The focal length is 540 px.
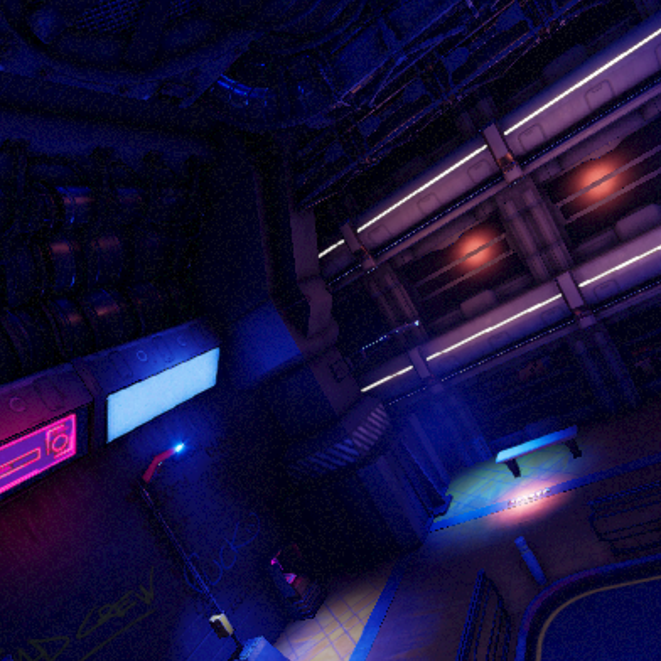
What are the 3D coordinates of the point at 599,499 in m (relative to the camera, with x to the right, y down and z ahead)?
(5.21, 3.30, 9.91)

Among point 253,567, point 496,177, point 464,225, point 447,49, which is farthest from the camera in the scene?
point 464,225

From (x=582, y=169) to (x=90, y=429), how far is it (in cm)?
1484

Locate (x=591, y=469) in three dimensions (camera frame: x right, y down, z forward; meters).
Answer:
(6.97, 3.75, 13.80)

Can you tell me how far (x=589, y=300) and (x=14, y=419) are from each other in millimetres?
14592

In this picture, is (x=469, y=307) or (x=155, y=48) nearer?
(x=155, y=48)

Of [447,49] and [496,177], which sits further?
[496,177]

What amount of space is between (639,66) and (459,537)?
503 inches

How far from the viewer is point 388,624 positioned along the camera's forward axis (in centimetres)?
1190

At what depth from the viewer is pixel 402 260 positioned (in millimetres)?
18241

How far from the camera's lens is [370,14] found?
29.6 ft

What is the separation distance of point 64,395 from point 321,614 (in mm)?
8719

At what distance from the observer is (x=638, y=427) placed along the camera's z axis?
577 inches

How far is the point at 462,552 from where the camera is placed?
13244 millimetres

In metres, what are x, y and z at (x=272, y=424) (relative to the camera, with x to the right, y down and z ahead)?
(-1.95, 3.27, 18.22)

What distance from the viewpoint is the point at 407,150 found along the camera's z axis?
17.8m

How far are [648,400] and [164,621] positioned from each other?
14.8 meters

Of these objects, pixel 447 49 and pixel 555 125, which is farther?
pixel 555 125

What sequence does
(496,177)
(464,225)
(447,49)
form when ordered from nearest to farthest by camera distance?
(447,49) < (496,177) < (464,225)

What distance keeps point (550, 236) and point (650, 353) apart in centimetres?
467

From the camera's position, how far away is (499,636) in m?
9.57

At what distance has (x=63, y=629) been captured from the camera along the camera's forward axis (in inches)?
401

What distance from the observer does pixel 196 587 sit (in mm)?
12906
